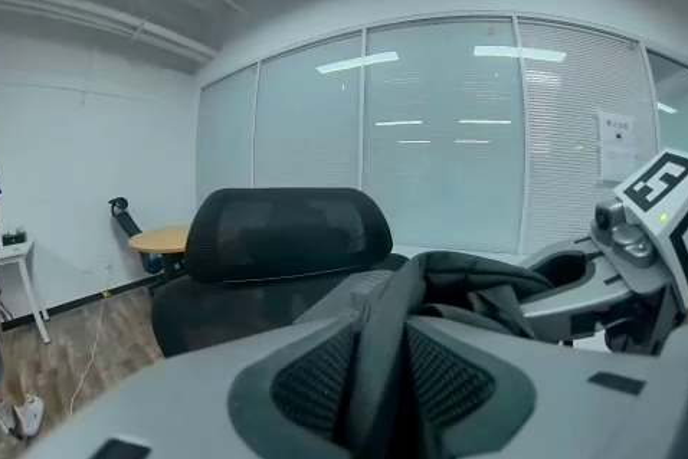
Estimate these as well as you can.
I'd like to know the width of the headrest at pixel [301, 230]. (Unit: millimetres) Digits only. 168
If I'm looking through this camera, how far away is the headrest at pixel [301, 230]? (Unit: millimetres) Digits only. 384
